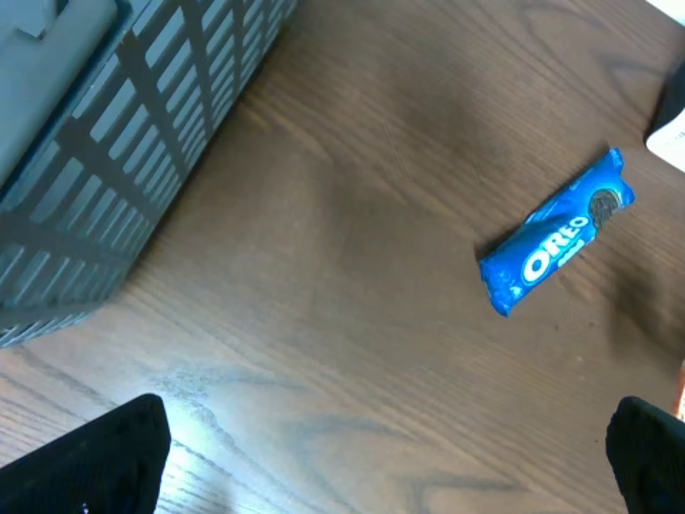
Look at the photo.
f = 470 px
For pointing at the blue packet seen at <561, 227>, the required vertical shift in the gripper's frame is down.
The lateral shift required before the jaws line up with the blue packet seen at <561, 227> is 6.2 inches right.
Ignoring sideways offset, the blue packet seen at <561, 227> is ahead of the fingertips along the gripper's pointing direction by 12.3 inches.
